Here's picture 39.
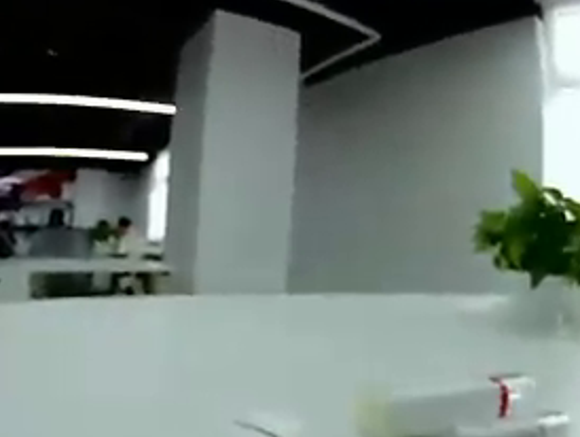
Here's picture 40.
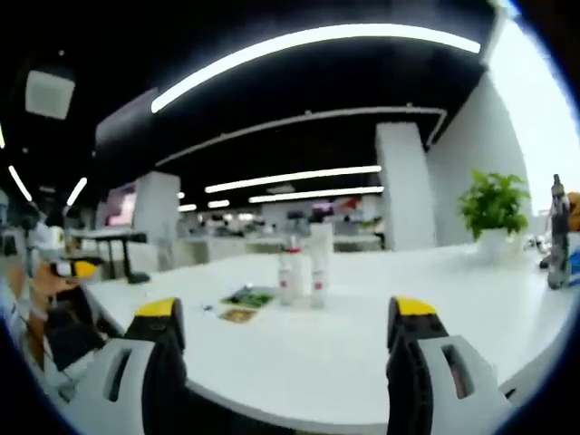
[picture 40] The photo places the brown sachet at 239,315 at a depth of 0.4 metres.
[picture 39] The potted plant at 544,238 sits 0.9 metres from the camera.
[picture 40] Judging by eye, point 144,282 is 0.5 metres from the camera.
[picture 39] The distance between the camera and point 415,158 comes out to 3.0 metres.
